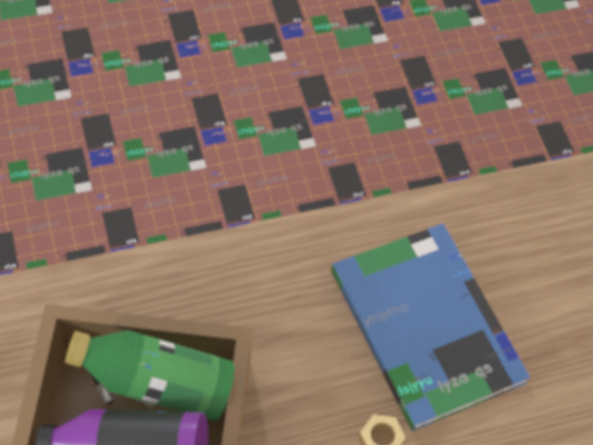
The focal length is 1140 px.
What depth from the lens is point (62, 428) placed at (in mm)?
1034

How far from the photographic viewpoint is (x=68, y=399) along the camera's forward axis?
1132 mm

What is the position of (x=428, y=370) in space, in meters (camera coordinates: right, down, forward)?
(0.134, 0.150, 1.156)

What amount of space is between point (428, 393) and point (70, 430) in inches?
13.98

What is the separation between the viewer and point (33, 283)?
3.924 feet

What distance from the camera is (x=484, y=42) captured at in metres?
2.591

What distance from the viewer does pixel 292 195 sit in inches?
92.81

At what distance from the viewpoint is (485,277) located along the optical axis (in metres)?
1.232

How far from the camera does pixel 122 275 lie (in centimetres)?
120.7

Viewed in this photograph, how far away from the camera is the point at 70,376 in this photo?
3.754 feet

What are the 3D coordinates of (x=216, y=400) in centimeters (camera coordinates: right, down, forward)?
(-7.4, 16.5, 105.8)

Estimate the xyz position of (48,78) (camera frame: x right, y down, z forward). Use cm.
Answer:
(-53.1, -30.9, 246.8)

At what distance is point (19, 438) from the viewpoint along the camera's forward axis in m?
1.035
